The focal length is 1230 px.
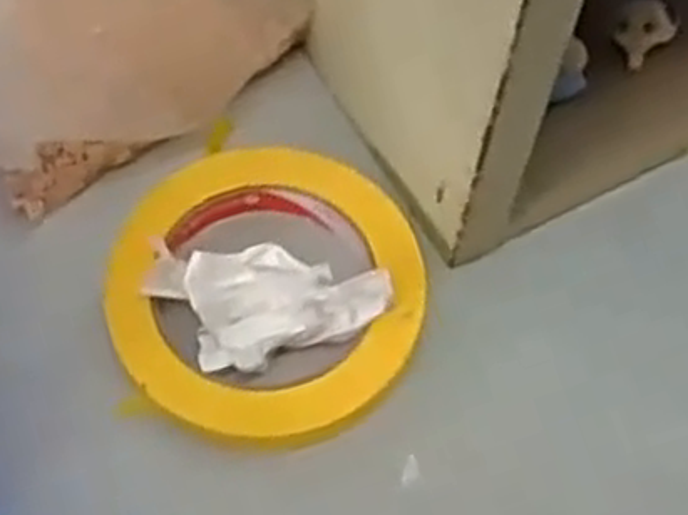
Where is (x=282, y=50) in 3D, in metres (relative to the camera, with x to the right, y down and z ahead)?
(-0.024, -0.079, 0.475)

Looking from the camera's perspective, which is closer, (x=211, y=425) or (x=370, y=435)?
(x=211, y=425)

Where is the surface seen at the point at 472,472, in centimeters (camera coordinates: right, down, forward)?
(4.7, 7.9, 45.0)

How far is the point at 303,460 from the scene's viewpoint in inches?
17.99

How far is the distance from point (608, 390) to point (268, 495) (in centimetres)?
12.9

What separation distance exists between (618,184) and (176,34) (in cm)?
17.1

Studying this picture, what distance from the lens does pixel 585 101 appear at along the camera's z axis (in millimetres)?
469

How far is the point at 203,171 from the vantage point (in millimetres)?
442

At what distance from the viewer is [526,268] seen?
0.452 m

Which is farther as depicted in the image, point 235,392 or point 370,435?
point 370,435

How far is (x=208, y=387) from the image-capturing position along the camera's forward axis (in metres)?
0.413

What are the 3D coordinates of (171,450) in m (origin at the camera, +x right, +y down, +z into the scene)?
(-0.065, 0.072, 0.453)

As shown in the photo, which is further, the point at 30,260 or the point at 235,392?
the point at 30,260

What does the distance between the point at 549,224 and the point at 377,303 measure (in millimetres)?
77

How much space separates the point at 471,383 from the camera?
0.455 metres

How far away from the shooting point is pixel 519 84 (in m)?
0.357

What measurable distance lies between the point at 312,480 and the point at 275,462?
1.5cm

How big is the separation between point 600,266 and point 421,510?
11.0 cm

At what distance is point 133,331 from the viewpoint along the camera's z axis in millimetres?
419

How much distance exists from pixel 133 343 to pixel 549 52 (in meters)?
0.170

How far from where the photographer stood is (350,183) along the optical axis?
0.445 m
